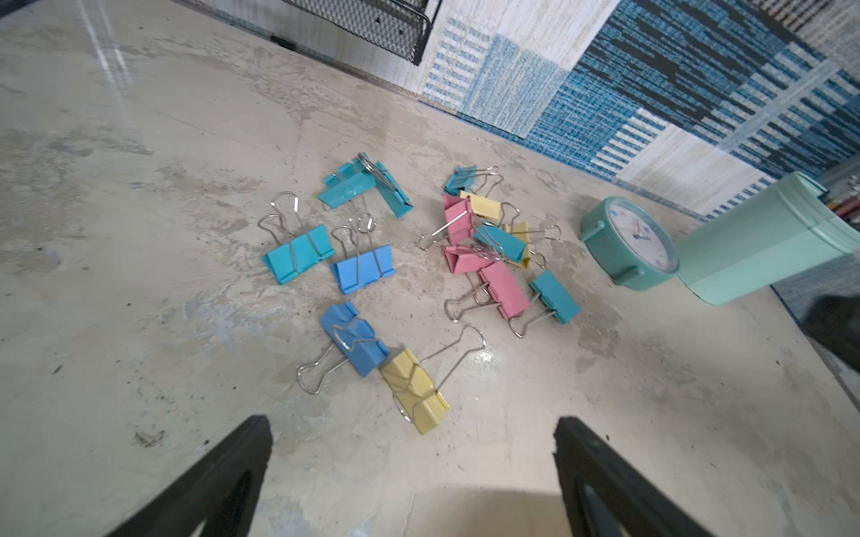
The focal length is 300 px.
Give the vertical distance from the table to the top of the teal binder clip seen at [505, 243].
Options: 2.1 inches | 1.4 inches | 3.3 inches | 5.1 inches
1.4 inches
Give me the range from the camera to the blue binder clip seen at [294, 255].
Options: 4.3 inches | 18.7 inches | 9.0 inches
9.0 inches
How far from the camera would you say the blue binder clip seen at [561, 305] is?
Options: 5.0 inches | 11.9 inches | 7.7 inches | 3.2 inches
11.9 inches
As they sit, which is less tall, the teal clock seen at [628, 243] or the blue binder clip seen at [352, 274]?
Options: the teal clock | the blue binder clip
the blue binder clip
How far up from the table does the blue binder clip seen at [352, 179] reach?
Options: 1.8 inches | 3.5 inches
1.8 inches
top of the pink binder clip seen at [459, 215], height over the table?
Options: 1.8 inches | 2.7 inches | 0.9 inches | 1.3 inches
1.8 inches
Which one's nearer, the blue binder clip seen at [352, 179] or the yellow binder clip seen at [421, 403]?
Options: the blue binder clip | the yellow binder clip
the yellow binder clip
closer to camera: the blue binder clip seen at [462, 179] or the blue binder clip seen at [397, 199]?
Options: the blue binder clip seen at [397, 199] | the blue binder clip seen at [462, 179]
the blue binder clip seen at [397, 199]
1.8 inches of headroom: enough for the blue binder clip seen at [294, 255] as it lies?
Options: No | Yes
Yes
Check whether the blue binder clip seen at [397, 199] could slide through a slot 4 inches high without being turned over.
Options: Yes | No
Yes
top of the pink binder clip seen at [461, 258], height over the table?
0.9 inches
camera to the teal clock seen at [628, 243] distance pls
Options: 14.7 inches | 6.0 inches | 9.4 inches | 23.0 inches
14.7 inches
